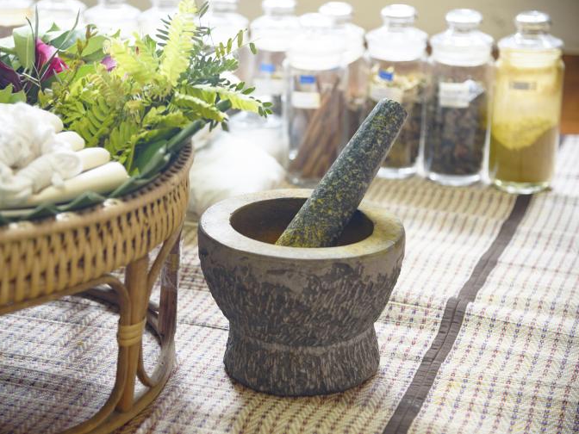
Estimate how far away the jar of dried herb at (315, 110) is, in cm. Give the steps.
Endpoints: (316, 13), (313, 185)
Actual size ≈ 22.3 cm
Size in pixels = √((316 - 313)² + (185 - 13)²) = 172 px
Focal length ≈ 1740 px
Depth = focal length · actual size / size in pixels = 1740 · 22.3 / 172 = 225.6 cm
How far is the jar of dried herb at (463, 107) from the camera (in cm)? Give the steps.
Endpoints: (463, 8), (452, 185)
Actual size ≈ 22.7 cm
Size in pixels = √((463 - 452)² + (185 - 8)²) = 177 px
Depth = focal length · actual size / size in pixels = 1740 · 22.7 / 177 = 223.2 cm
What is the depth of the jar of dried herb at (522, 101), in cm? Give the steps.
Endpoints: (532, 11), (520, 193)
Actual size ≈ 23.0 cm
Size in pixels = √((532 - 520)² + (193 - 11)²) = 182 px
Depth = focal length · actual size / size in pixels = 1740 · 23.0 / 182 = 219.9 cm
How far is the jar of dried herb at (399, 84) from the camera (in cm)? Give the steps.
Endpoints: (396, 4), (396, 178)
Actual size ≈ 22.8 cm
Size in pixels = 178 - 4 = 174 px
Depth = focal length · actual size / size in pixels = 1740 · 22.8 / 174 = 228.0 cm
